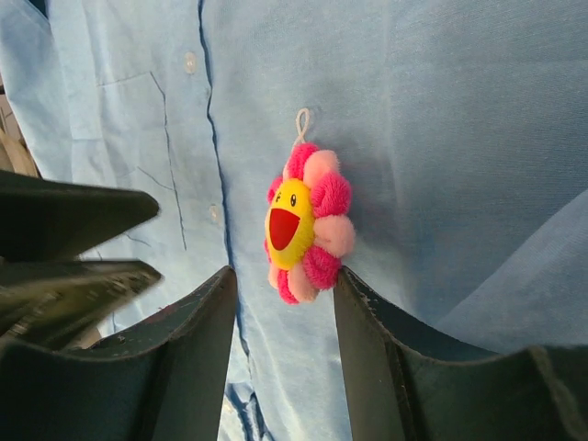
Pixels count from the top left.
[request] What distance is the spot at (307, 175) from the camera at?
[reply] 5.8 inches from the camera.
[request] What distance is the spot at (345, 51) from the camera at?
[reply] 5.4 inches from the camera.
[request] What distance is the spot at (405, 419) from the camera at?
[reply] 2.4 inches from the camera.
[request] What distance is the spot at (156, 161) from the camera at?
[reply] 10.4 inches from the camera.
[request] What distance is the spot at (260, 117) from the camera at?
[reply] 7.1 inches from the camera.
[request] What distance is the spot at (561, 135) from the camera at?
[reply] 3.9 inches from the camera.
